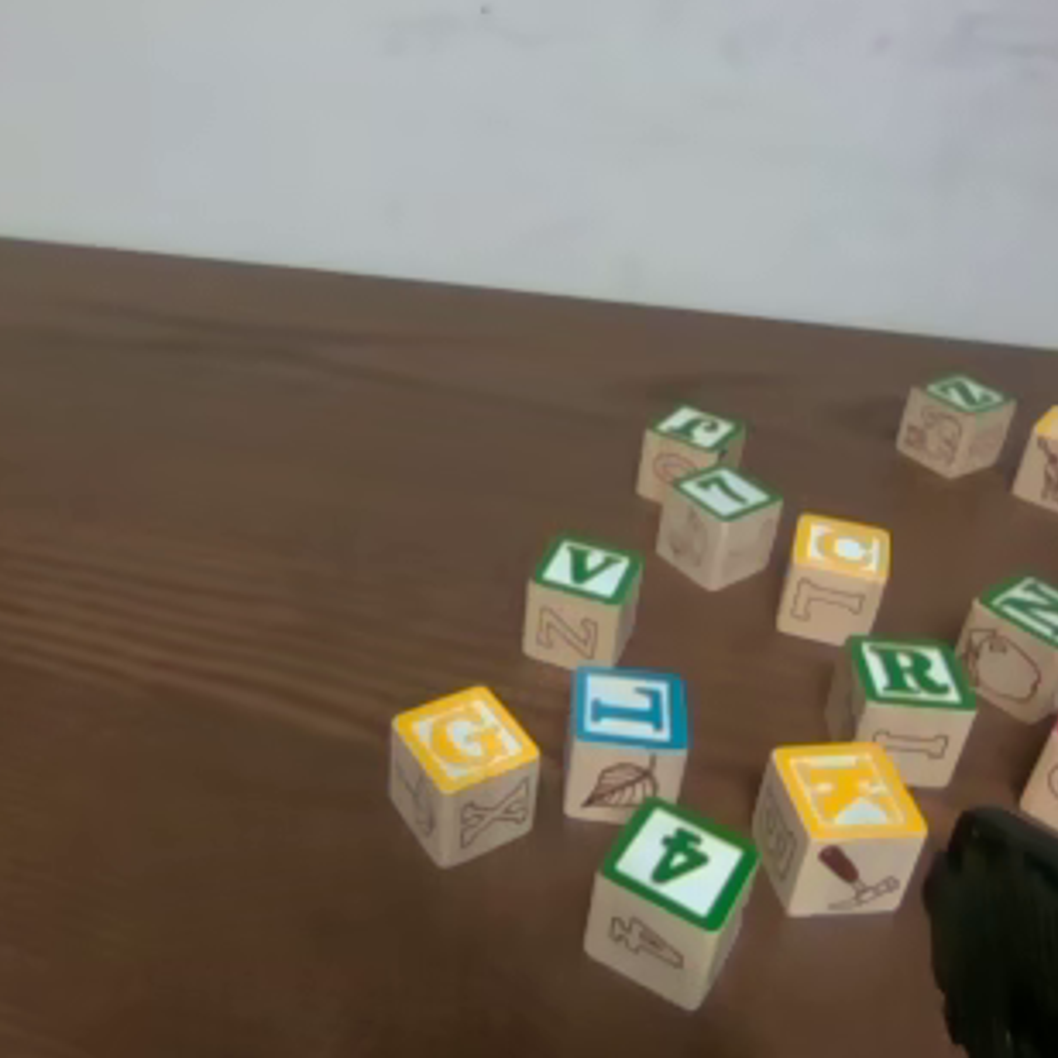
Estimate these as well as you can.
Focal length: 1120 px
The yellow block at (843,554) — how long is it?
a) 22 millimeters
b) 42 millimeters
b
Judging by the image, how wide do you think the yellow block at (843,554) is?
a) 41 millimeters
b) 28 millimeters
b
